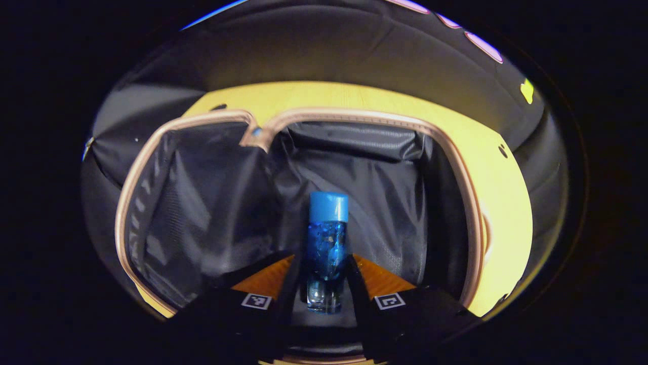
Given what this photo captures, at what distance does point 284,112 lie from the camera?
165 mm

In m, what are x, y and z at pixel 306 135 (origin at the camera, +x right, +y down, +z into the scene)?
(-0.021, -0.067, 0.183)

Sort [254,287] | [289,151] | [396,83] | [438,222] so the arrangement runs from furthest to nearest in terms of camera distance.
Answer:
[396,83]
[289,151]
[438,222]
[254,287]

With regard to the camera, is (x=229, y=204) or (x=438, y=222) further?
(x=438, y=222)

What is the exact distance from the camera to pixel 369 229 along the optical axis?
16.2cm

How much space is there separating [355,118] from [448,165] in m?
0.127

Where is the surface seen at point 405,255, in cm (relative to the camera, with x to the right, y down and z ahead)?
(9.0, 8.8, 14.6)

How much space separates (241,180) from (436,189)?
20.9 centimetres

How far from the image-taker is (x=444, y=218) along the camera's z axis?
136mm

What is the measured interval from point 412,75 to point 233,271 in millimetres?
479

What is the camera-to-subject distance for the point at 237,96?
30.9 cm

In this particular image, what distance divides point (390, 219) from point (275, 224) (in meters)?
0.124

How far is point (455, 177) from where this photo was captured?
0.134 m

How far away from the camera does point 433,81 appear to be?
0.794 feet

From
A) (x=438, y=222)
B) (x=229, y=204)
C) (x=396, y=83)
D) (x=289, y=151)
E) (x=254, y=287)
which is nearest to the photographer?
(x=254, y=287)

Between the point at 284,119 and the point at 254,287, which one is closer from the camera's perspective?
the point at 254,287

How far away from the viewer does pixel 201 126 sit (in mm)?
174

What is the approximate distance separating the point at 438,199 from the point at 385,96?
311 millimetres

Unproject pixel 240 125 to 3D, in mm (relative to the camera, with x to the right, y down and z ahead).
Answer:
(-108, -88, 178)

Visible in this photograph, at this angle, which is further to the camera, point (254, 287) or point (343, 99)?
point (343, 99)

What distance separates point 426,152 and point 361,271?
0.180 metres

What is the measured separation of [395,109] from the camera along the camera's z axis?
29.7cm

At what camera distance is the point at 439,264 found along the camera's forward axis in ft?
0.391
